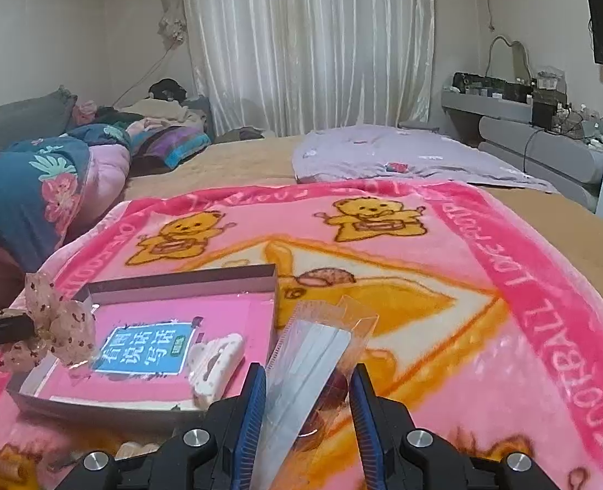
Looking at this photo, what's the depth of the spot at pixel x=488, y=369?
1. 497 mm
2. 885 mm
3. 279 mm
3. 279 mm

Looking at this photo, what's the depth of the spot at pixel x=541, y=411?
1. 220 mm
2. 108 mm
1. 220 mm

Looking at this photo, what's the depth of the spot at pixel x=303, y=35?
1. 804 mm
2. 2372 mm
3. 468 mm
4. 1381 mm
2. 2372 mm

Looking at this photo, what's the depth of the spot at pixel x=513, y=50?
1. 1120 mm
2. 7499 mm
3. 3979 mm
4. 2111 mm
4. 2111 mm

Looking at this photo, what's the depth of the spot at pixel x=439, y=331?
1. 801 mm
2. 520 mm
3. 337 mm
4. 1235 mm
3. 337 mm

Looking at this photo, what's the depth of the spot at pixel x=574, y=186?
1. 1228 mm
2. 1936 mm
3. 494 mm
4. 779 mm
1. 1228 mm

